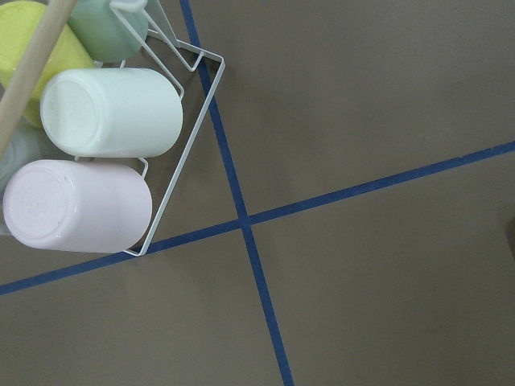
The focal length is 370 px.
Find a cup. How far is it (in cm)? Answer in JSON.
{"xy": [63, 205], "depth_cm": 23.8}
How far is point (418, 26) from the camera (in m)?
0.406
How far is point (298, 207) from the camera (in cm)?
39.2
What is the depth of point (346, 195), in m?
0.391
